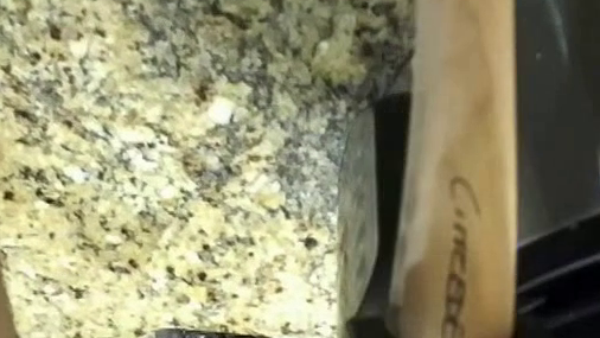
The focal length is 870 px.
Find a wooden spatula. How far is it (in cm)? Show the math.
Pixel: (455, 247)
Opposite edges: (405, 178), (515, 182)
Apparent size = √((515 − 405)² + (182 − 178)²) = 110 px
Physical size ≈ 2.0 cm
Distance from the camera = focal length × physical size ÷ apparent size = 870 × 2.0 ÷ 110 = 15.8 cm
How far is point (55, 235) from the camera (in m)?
0.513
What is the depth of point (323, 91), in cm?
42.9
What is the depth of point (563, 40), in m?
0.298
